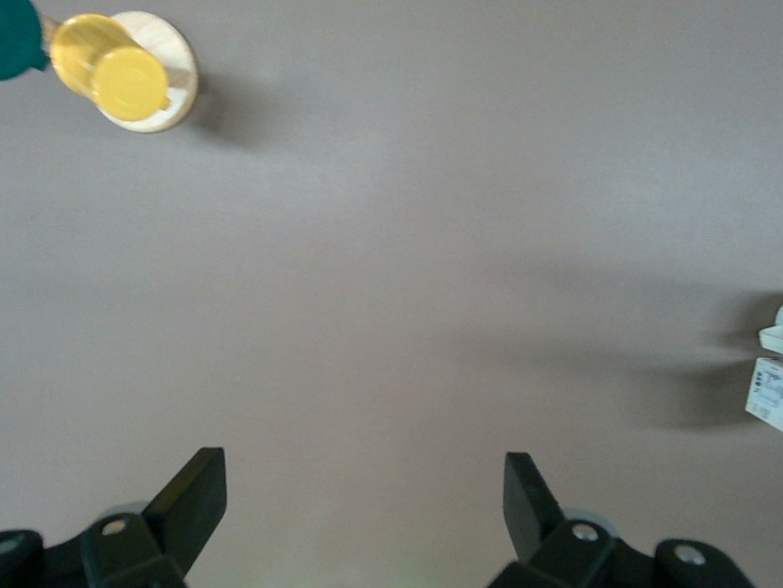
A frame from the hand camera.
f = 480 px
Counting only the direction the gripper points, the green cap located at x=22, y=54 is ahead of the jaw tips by 16.9 centimeters.
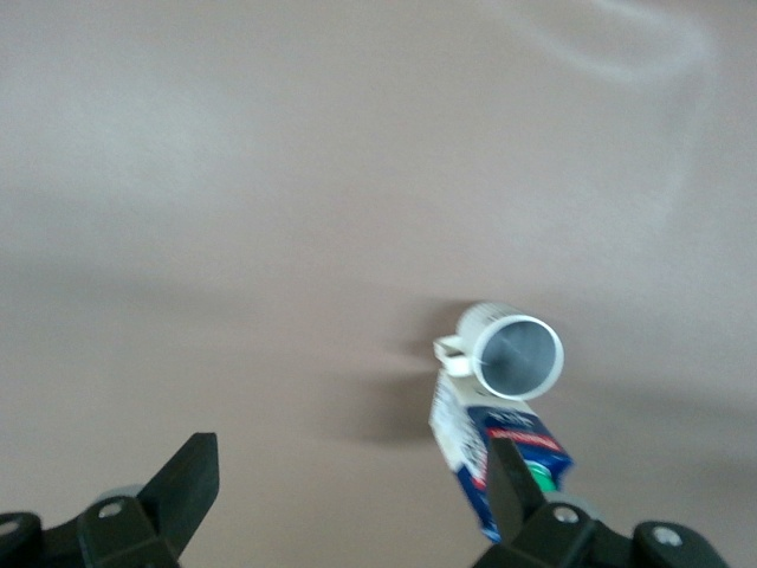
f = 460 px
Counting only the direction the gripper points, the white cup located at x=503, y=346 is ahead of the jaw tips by 35.9 centimeters.
